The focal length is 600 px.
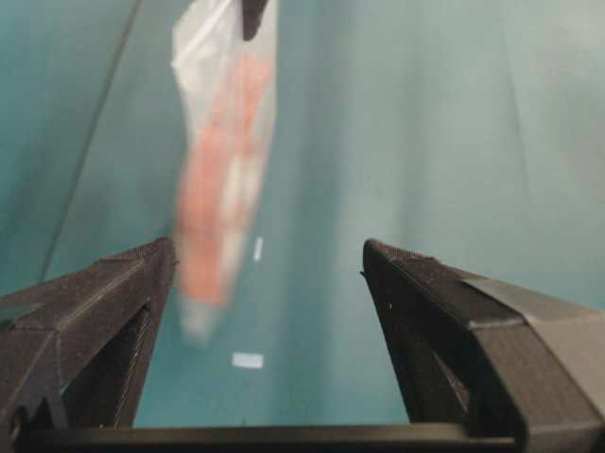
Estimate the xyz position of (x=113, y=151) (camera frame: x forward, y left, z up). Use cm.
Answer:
(41.3, 12.2, 4.9)

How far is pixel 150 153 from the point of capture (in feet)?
1.36

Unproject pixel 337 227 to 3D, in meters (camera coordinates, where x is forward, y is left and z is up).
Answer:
(0.403, -0.031, -0.004)

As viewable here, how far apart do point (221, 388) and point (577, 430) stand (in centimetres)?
28.4

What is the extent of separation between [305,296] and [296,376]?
0.167 ft

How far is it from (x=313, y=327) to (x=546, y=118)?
281mm

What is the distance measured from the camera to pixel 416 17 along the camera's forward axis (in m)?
0.55

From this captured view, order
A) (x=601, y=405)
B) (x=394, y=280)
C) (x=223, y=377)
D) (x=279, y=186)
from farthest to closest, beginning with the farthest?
1. (x=279, y=186)
2. (x=223, y=377)
3. (x=394, y=280)
4. (x=601, y=405)

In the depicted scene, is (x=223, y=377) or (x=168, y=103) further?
(x=168, y=103)

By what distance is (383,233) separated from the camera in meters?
0.41

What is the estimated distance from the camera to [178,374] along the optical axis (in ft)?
1.09

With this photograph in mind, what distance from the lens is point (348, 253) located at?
1.287 ft

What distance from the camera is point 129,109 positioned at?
437 mm

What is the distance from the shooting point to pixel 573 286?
0.40m

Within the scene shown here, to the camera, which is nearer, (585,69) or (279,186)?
(279,186)

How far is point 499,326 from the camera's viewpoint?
0.273 feet

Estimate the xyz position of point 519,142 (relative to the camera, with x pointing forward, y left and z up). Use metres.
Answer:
(0.473, -0.179, 0.063)

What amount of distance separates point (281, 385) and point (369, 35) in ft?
1.07

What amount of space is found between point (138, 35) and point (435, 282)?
0.44 metres

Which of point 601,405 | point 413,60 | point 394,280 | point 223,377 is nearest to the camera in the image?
point 601,405

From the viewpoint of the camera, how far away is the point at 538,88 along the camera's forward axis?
515mm

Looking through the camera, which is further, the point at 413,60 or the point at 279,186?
the point at 413,60

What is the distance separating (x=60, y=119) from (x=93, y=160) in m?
0.05
